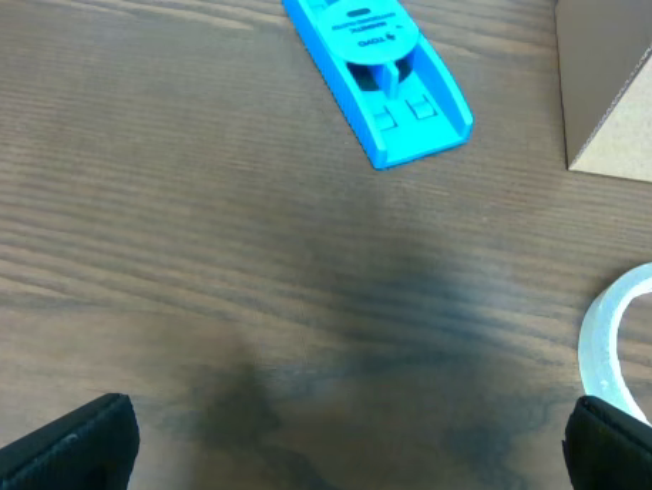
> What is the depth gap between the gripper fingertips and the blue whiteboard duster, along the approach direction only?
a. 31.1 cm
b. 17.5 cm
b. 17.5 cm
> How far to the side of the end effector does the blue whiteboard duster lie?
a. left by 2.9 cm
b. right by 2.9 cm
b. right by 2.9 cm
> To point directly at the blue whiteboard duster, which way does the arm need to shift in the wrist camera view, upward or downward?
a. up
b. down
a. up
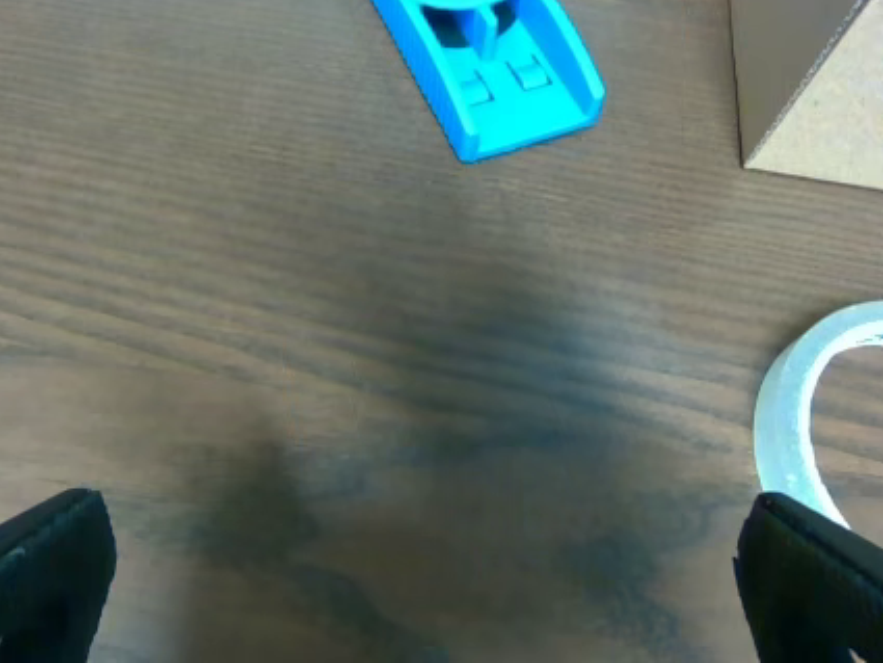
> What is the depth gap between the gripper fingertips and the blue whiteboard duster, along the approach direction only?
a. 17.8 cm
b. 9.4 cm
c. 4.9 cm
a. 17.8 cm
> How far to the side of the end effector does the blue whiteboard duster lie?
a. right by 2.5 cm
b. left by 2.5 cm
a. right by 2.5 cm
> To point directly at the blue whiteboard duster, which way does the arm need to shift in the wrist camera view, upward or downward?
a. down
b. up
b. up
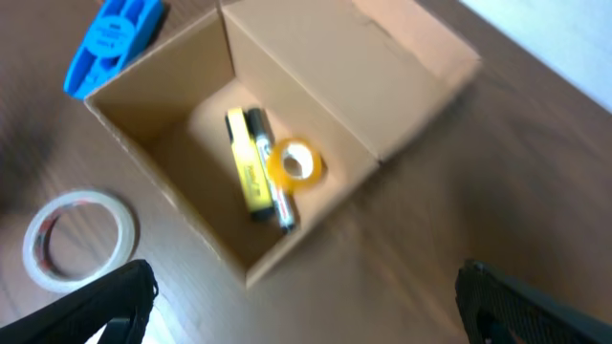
> What is the depth gap between the gripper fingertips and the blue whiteboard duster, along the approach direction only?
a. 29.8 cm
b. 46.0 cm
a. 29.8 cm
> How far to the side of the end effector does the blue whiteboard duster lie?
a. right by 20.1 cm
b. left by 20.1 cm
b. left by 20.1 cm
> To point directly at the blue whiteboard duster, which way does the arm need to shift in the wrist camera view, upward or downward?
a. up
b. down
a. up
